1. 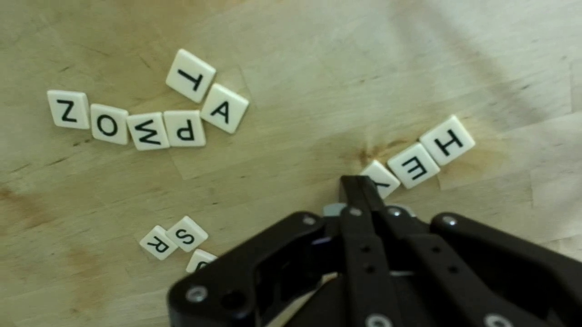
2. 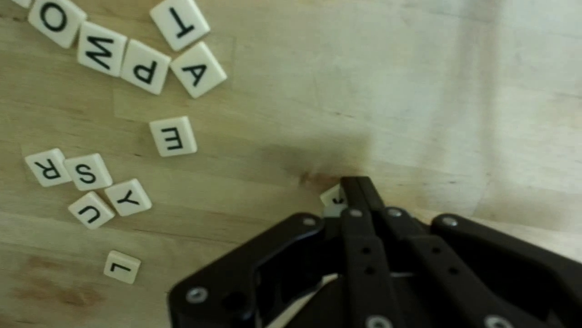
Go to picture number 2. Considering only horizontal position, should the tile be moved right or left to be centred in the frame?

right

